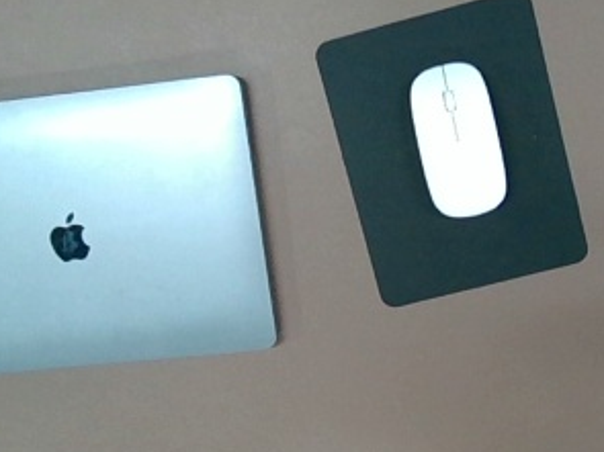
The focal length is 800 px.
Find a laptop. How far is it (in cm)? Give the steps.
Location: (80, 228)
Opposite edges: (49, 97), (81, 365)
Size in the image = √((81 − 49)² + (365 − 97)²) = 270 px
Actual size ≈ 21.0 cm
Depth = focal length × actual size ÷ size in the image = 800 × 21.0 ÷ 270 = 62.2 cm
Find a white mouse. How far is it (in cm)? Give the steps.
Location: (453, 121)
Opposite edges: (441, 65), (474, 215)
Size in the image = √((474 − 441)² + (215 − 65)²) = 154 px
Actual size ≈ 11.1 cm
Depth = focal length × actual size ÷ size in the image = 800 × 11.1 ÷ 154 = 57.7 cm
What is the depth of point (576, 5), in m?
0.58
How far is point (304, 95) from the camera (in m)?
0.59
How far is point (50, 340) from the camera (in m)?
0.63
